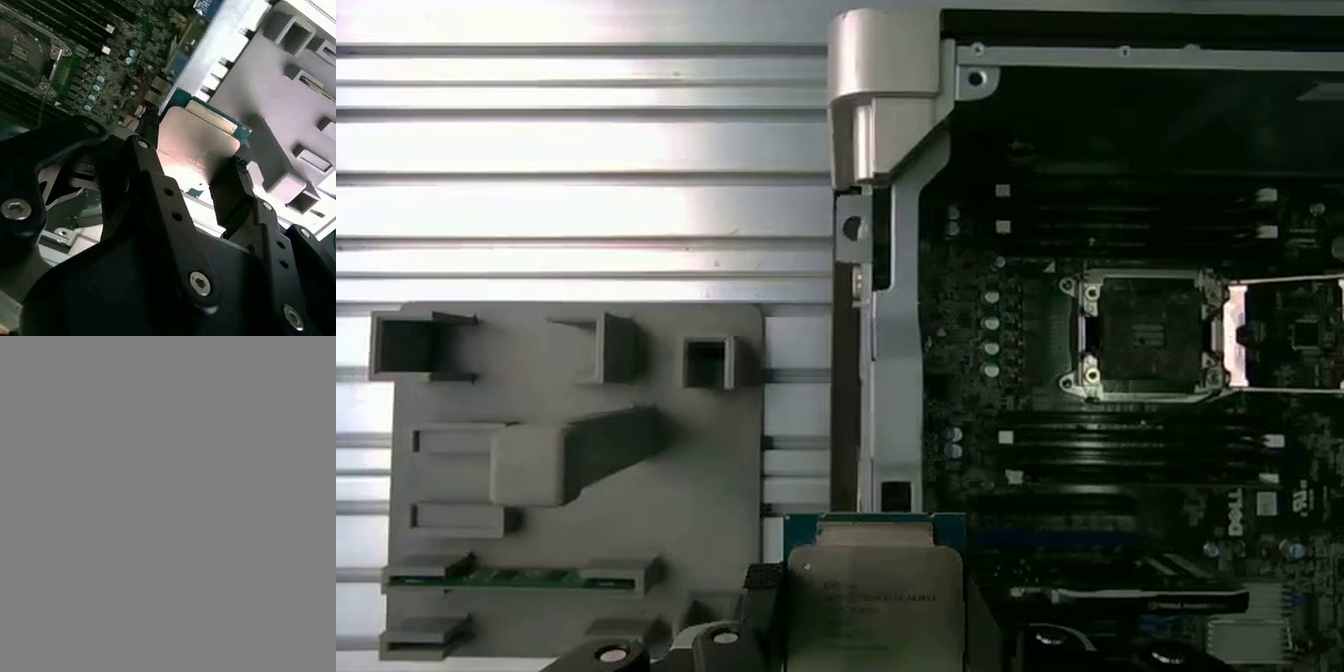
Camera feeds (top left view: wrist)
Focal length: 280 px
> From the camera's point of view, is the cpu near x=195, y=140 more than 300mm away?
No
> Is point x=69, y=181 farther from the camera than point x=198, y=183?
No
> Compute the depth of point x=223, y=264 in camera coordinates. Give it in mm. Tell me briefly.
The depth of point x=223, y=264 is 79mm.
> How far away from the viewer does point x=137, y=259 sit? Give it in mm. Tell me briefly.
From the lens, point x=137, y=259 is about 71mm away.
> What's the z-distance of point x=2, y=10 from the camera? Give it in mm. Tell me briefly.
Point x=2, y=10 lies at roughly 290mm from the camera.
